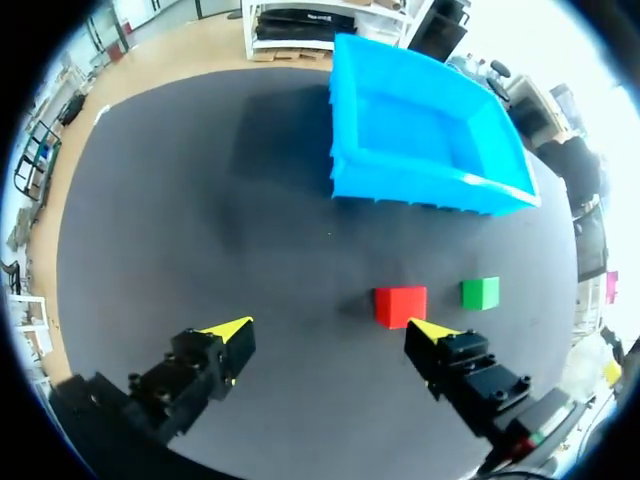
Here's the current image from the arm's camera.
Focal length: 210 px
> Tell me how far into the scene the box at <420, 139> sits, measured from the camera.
Its depth is about 19.8 cm.
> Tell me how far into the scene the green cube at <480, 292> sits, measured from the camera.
Its depth is about 15.7 cm.
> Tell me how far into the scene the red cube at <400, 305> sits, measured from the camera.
Its depth is about 14.0 cm.
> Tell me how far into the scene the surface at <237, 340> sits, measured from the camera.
Its depth is about 8.4 cm.
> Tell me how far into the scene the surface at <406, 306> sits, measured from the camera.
Its depth is about 14.0 cm.
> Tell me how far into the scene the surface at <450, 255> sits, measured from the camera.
Its depth is about 18.3 cm.
